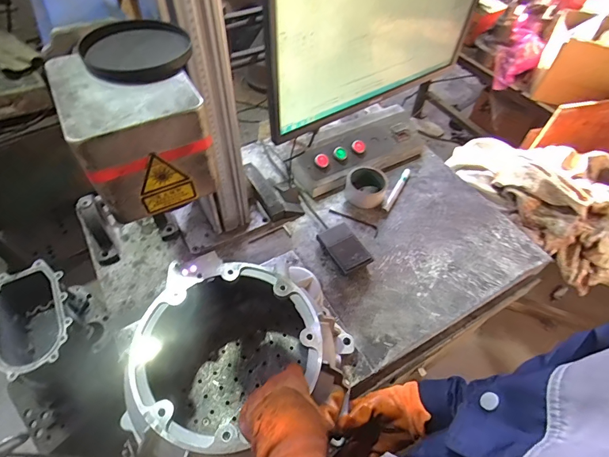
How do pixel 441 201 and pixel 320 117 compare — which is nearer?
pixel 320 117

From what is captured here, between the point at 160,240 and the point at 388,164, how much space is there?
21.42 inches

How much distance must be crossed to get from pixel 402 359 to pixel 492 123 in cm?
223.0

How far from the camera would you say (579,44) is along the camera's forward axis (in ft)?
5.116

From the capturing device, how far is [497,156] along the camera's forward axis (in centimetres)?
122.9

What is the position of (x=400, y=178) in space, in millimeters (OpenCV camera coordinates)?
(230, -120, 874)

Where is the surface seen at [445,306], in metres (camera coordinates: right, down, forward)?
(0.263, 0.145, 0.682)

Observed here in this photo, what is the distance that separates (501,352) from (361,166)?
1.103m

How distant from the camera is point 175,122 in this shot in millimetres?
276

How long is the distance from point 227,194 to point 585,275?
1.104 metres

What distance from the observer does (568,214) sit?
103.0 centimetres

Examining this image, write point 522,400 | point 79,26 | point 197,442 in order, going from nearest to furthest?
point 522,400
point 79,26
point 197,442

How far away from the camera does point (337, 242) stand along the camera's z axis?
28.39 inches

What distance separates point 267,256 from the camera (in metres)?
0.730

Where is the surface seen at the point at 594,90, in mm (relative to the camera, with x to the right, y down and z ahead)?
(1344, -639, 1701)

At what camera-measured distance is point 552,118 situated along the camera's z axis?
58.25 inches

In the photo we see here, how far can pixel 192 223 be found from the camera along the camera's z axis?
74.5 cm

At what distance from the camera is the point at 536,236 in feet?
3.460

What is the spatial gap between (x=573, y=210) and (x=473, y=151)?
1.222 feet

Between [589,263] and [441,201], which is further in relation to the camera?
[589,263]

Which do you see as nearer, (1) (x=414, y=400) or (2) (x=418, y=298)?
(1) (x=414, y=400)

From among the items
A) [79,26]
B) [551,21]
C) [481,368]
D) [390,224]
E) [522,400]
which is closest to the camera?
[522,400]

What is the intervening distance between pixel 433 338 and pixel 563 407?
42.8 cm
